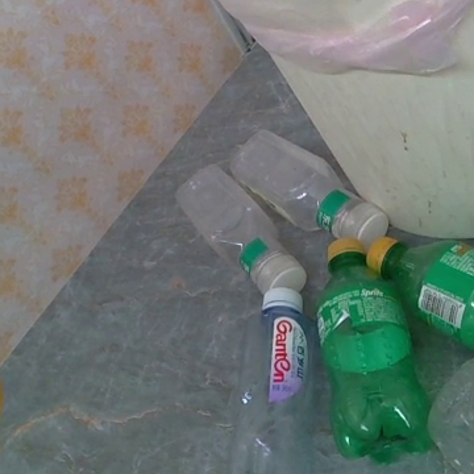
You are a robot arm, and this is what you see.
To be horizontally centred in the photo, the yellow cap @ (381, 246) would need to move left.
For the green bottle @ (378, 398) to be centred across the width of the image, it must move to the left.
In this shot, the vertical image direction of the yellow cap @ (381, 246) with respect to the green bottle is up.
